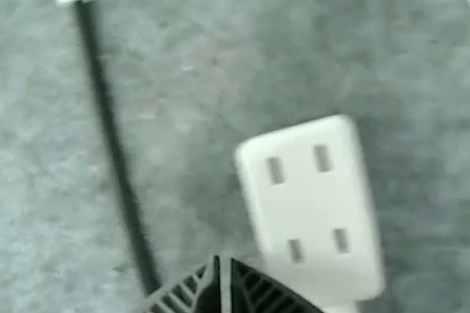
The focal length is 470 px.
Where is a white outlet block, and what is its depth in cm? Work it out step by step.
Pixel: (301, 172)
Endpoints: (256, 239), (373, 210)
Span in the image = sqrt((373 - 256)**2 + (239 - 210)**2) = 121 px
Physical span ~ 3.1 cm
Distance = focal length * physical span / span in the image = 470 * 3.1 / 121 = 12.0 cm
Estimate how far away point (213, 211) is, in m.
0.14
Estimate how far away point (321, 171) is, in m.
0.12
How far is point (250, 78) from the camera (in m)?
0.14
